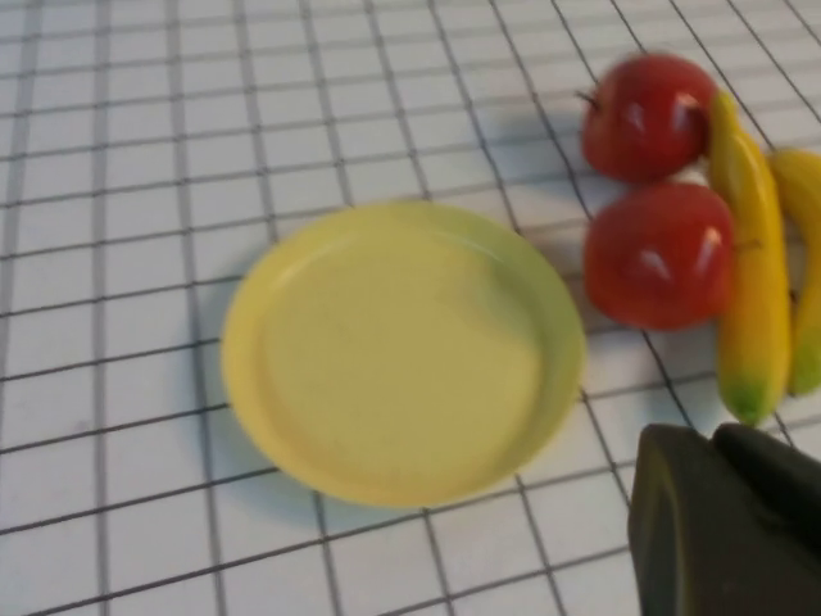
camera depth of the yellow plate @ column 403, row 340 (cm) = 42.4
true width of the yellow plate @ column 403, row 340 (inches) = 7.5
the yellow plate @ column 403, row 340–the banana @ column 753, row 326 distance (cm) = 17.8
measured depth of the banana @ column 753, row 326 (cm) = 38.7
